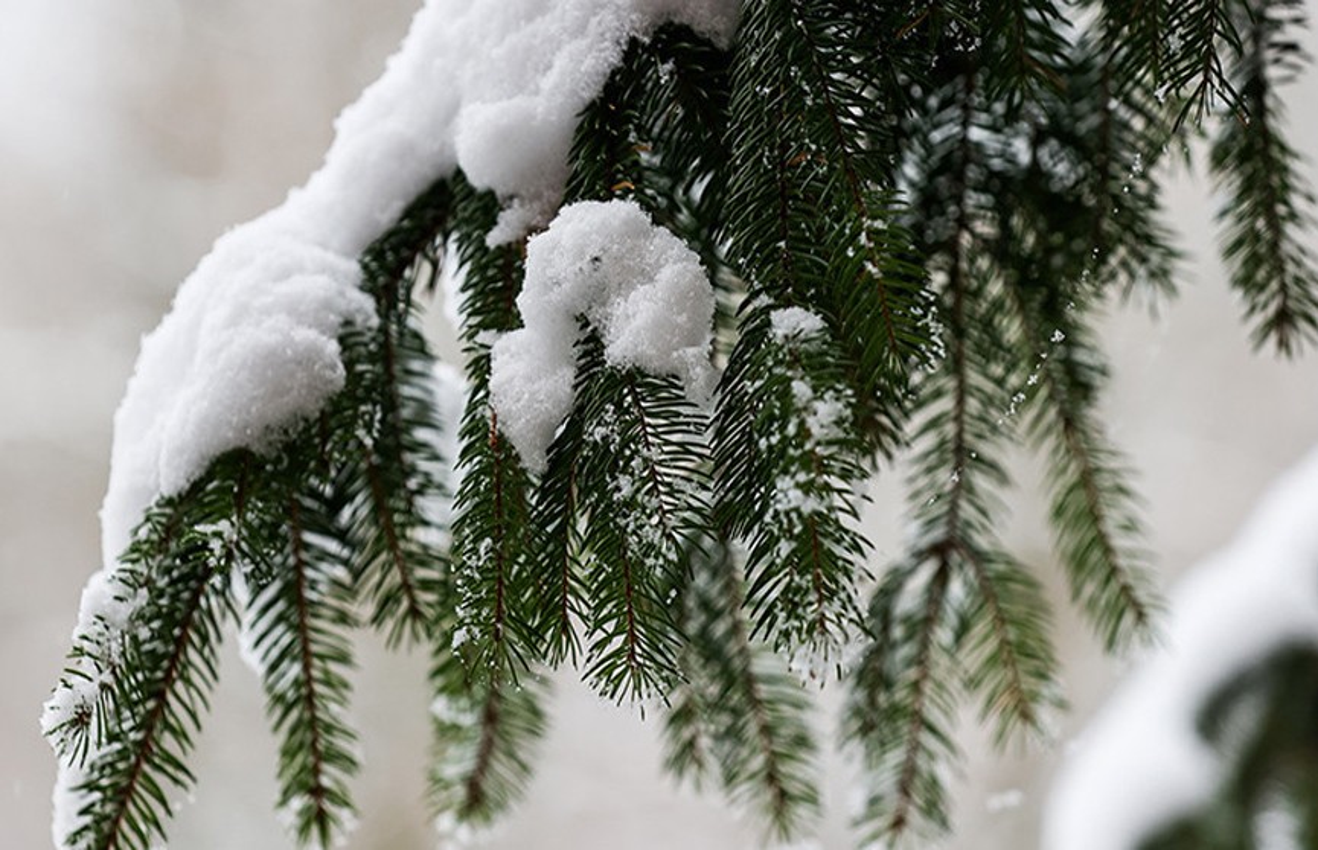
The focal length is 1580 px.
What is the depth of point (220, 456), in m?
0.381
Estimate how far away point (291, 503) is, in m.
0.387
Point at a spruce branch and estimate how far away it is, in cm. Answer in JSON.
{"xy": [738, 703], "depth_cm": 49.5}
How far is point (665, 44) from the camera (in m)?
0.363
